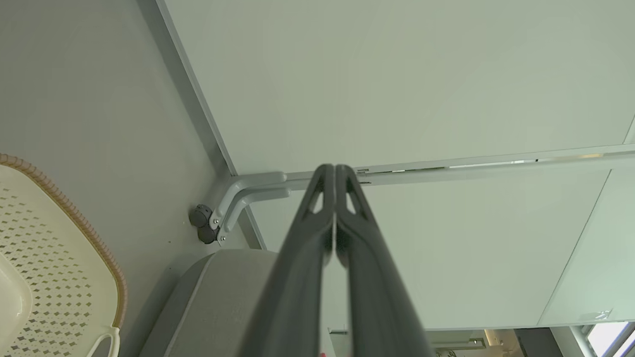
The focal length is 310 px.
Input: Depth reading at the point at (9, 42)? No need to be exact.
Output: 17 inches
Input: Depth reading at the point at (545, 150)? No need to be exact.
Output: 33 inches
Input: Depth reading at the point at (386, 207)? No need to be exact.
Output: 40 inches
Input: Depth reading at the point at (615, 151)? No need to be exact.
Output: 32 inches
